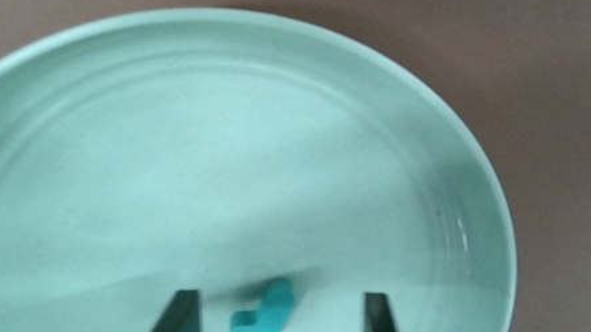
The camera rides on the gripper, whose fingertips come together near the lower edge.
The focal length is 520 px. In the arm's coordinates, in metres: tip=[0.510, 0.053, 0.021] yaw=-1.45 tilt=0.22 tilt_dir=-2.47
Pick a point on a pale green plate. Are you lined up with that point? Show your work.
Pale green plate: at (144, 156)
Going straight down, the gripper lands at: (280, 283)
Offset right in the image ≈ -0.041 m
Offset up in the image ≈ 0.050 m
Image right, in the arm's axes = (cos(yaw), sin(yaw)) = (cos(-1.45), sin(-1.45)) = (0.121, -0.993)
Image up, in the arm's axes = (-sin(yaw), cos(yaw)) = (0.993, 0.121)
Move = offset right · image right + offset up · image up = -0.041 · (0.121, -0.993) + 0.050 · (0.993, 0.121) = (0.045, 0.047) m
Goal = tip + move = (0.510, 0.053) + (0.045, 0.047) = (0.555, 0.100) m
Distance to move = √(0.045² + 0.047²) = 0.065 m
Lined up (within 0.02 m)? 0.065 ≥ 0.02, so no
